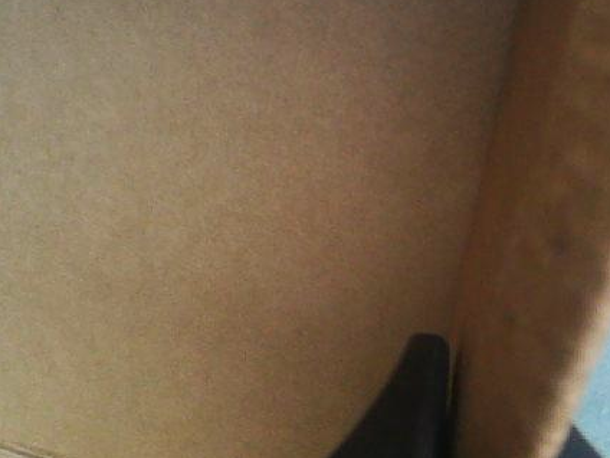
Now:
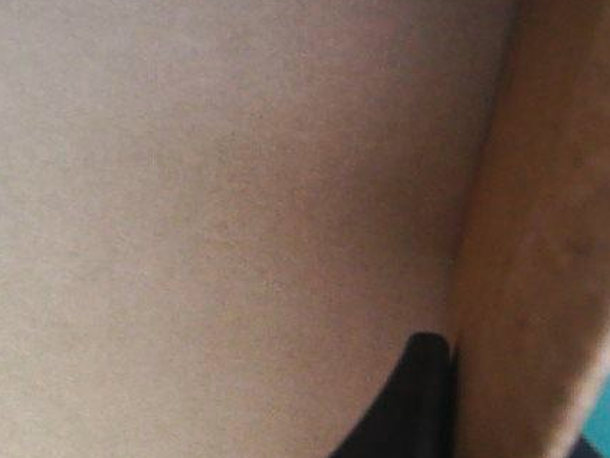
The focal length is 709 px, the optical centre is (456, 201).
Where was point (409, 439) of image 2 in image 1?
on the gripper
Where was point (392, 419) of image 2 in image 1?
on the gripper
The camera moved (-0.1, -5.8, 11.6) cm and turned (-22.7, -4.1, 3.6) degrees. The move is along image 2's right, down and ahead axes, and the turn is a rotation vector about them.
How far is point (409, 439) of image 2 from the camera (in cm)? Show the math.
In image 1: it moves with the camera, so can't triangulate
Depth by eye ≈ 8.5 cm
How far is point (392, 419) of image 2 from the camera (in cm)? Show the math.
In image 1: it moves with the camera, so can't triangulate
Depth by eye ≈ 9.0 cm
